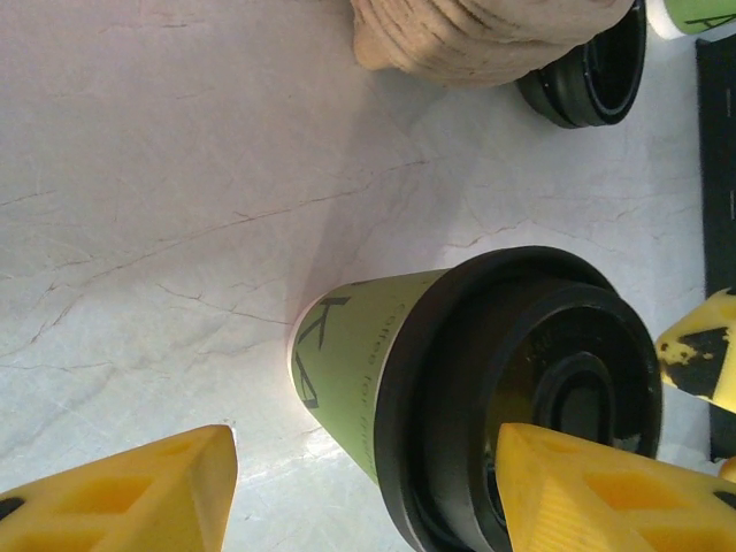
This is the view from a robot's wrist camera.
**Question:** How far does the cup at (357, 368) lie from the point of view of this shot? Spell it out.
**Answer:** five inches

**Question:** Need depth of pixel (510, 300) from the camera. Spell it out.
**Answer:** four inches

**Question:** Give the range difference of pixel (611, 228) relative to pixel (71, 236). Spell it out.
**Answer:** six inches

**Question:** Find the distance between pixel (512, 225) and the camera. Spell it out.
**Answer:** eleven inches

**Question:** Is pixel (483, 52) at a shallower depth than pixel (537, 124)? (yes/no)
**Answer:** yes

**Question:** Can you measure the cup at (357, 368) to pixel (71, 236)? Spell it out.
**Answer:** five inches

